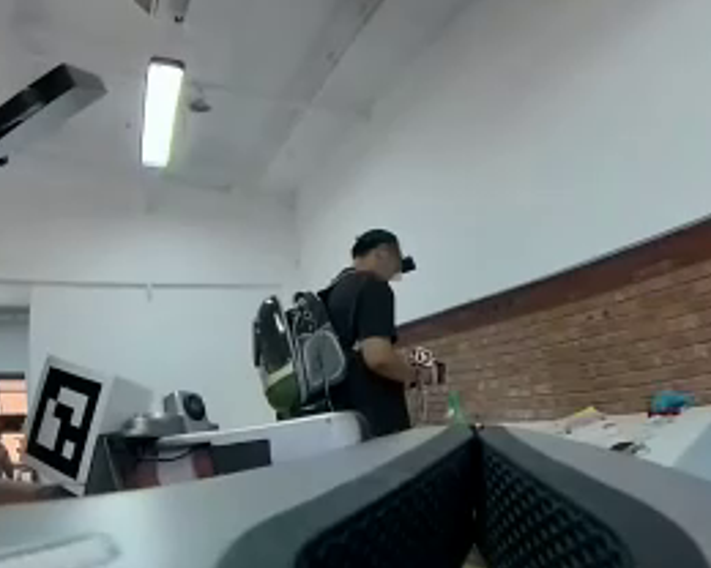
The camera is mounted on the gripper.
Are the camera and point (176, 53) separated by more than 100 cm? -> yes
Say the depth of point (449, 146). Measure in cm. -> 220.2 cm or so.
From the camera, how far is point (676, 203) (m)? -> 1.077 m, roughly.
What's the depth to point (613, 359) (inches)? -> Close to 57.4 in.
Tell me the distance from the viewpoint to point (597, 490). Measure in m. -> 0.071 m from the camera.
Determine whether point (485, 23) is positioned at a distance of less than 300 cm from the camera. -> yes
